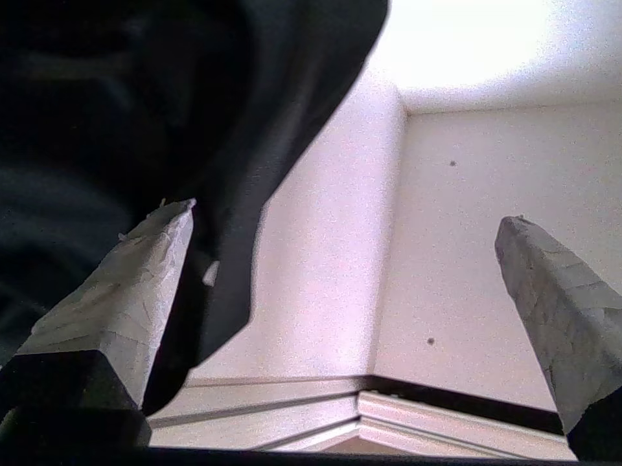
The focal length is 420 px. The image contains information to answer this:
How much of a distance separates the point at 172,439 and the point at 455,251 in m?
0.549

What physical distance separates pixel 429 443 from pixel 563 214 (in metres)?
0.408

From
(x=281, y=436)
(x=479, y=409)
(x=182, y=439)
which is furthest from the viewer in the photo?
(x=479, y=409)

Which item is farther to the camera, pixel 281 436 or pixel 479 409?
pixel 479 409

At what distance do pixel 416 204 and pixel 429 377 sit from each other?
0.301m

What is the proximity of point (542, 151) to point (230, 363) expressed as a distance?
24.16 inches

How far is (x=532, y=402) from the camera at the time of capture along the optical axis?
1.942 ft

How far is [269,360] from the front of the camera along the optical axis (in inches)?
16.57

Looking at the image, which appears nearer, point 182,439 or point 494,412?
point 182,439

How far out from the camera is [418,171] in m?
0.781

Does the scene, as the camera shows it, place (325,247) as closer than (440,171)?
Yes

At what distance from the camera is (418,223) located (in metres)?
0.758

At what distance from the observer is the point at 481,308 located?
0.665 m

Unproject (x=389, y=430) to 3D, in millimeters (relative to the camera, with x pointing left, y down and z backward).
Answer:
(-122, 305, -642)

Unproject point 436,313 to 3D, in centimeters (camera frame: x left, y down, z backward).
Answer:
(-20.8, 13.4, -69.5)

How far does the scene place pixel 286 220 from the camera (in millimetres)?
441

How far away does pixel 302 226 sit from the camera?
47.8cm

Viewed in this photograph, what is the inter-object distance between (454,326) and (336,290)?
237mm

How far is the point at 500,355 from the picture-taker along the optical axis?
63.0cm

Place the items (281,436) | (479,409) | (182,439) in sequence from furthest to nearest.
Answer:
(479,409)
(281,436)
(182,439)

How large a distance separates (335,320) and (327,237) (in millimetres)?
118

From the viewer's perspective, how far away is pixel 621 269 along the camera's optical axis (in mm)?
609

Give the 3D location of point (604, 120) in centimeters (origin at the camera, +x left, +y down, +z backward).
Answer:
(-47.1, -18.1, -66.9)
